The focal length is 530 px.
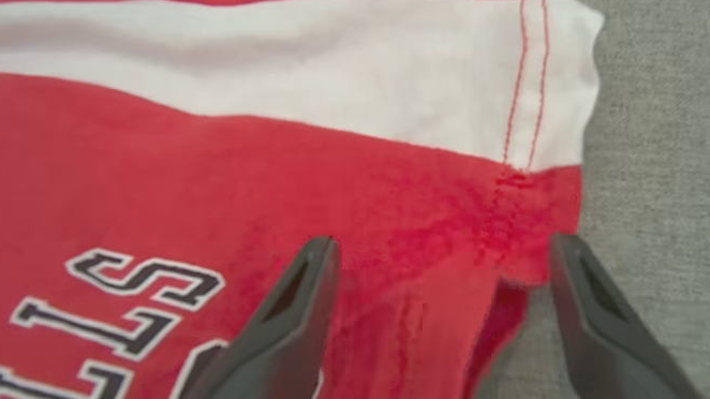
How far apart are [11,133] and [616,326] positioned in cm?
13.1

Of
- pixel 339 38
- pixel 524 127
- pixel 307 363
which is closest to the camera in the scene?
pixel 307 363

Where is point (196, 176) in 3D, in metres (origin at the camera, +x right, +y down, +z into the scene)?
(-0.034, -0.005, 0.121)

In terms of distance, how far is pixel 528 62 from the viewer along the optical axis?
112 millimetres

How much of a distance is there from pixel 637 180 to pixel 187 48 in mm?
112

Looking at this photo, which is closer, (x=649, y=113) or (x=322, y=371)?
(x=322, y=371)

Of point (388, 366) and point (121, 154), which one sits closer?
point (388, 366)

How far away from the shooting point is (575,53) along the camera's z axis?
4.24 inches

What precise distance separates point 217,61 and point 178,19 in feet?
0.048

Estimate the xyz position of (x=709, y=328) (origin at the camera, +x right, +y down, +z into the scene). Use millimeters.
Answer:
(73, 27, 100)

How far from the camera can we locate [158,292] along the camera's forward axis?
10.6cm

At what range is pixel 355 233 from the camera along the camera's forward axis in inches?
4.40

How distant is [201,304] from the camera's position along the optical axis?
0.346ft

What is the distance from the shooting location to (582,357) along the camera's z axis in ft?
0.266

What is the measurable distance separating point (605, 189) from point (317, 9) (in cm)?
8.1

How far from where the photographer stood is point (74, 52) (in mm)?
141

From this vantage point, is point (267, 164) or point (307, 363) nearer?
point (307, 363)

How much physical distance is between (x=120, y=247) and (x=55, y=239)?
1.3 cm

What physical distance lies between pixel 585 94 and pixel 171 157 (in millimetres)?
91

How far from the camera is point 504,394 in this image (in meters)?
0.105

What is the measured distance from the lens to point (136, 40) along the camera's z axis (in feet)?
0.454

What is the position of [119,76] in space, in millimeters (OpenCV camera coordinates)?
(-57, -30, 138)

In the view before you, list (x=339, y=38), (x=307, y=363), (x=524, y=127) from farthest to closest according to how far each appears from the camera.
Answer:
(x=339, y=38) → (x=524, y=127) → (x=307, y=363)
